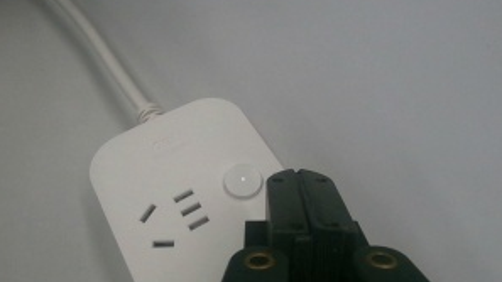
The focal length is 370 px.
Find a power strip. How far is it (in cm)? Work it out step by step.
Pixel: (181, 171)
Edge pixels: (117, 240), (279, 165)
Size in the image = √((279 - 117)² + (240 - 165)²) = 179 px
Physical size ≈ 6.6 cm
Distance from the camera = focal length · physical size / size in the image = 370 · 6.6 / 179 = 13.6 cm
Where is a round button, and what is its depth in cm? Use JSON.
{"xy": [242, 176], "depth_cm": 14.1}
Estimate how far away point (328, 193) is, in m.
0.088
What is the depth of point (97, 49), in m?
0.193
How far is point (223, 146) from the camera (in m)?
0.150
